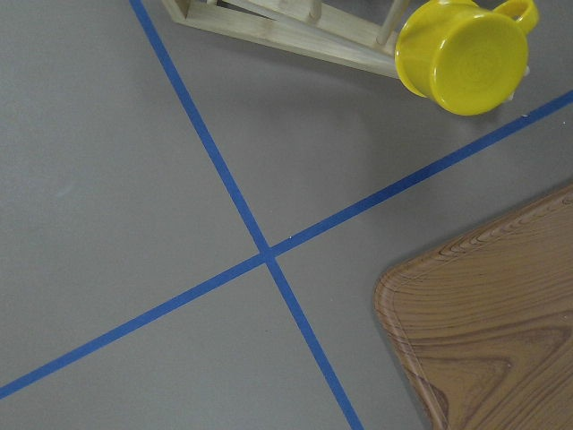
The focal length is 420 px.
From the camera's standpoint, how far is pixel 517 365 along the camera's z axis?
0.361 m

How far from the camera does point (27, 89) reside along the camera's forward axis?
0.389 meters

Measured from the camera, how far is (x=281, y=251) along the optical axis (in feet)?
1.256

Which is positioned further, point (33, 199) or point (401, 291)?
point (33, 199)

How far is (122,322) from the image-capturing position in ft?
1.277

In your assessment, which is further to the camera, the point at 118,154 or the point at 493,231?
the point at 118,154

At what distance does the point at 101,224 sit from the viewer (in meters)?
0.388

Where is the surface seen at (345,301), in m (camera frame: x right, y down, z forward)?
(0.054, 0.078, 0.381)

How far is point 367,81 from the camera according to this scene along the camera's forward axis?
377mm

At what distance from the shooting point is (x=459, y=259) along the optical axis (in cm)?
36.2

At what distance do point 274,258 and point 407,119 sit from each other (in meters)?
0.175

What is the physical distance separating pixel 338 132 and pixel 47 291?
31.1 cm

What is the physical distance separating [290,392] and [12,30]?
42.9cm

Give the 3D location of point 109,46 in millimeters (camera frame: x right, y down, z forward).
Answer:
(-164, -159, 385)

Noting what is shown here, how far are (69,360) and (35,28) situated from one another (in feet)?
1.032

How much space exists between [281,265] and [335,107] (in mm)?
152

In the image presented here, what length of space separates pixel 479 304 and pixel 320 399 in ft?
0.548

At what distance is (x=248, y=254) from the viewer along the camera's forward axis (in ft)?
1.260

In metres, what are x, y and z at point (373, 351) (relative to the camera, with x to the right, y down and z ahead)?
(0.080, 0.124, 0.381)

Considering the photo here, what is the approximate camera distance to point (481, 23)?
10.28 inches
